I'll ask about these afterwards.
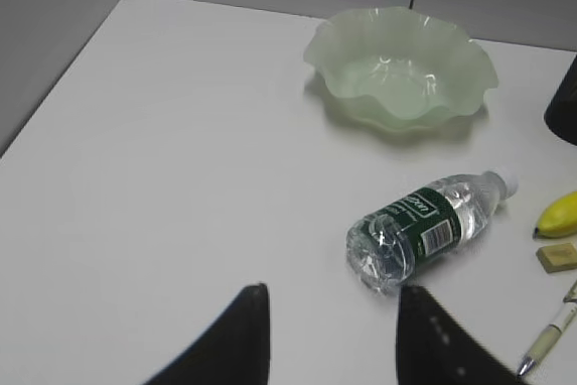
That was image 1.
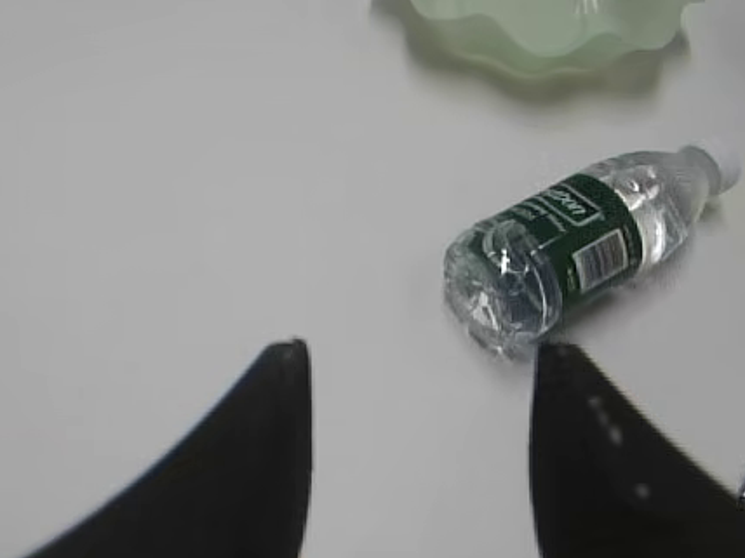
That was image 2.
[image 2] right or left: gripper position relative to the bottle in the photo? left
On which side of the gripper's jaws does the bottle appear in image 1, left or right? right
